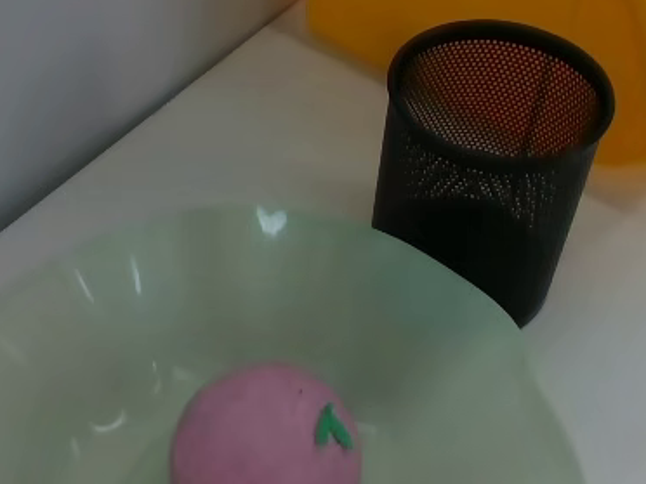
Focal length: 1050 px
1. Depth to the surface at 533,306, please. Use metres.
That's 0.445 m.
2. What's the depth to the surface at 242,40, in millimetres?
About 573 mm from the camera.
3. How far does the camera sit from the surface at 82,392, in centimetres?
Close to 39.1 cm.
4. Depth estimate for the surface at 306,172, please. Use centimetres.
50.5 cm or so.
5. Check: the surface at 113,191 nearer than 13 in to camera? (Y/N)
N
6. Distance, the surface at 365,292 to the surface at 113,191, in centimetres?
I'd say 14.6 cm.
